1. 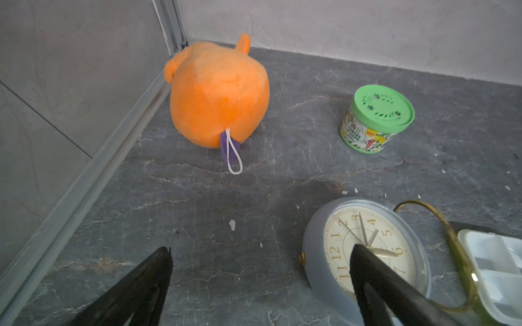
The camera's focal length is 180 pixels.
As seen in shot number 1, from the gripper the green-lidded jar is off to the right.
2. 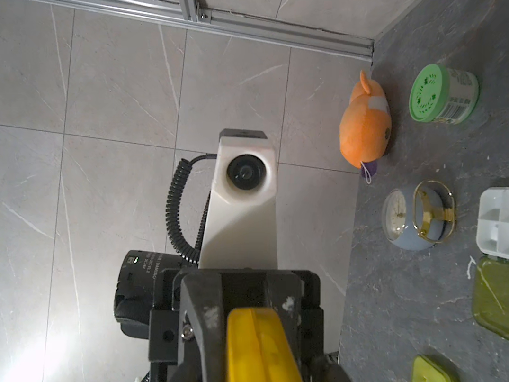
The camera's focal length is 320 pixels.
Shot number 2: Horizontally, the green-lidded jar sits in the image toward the right.
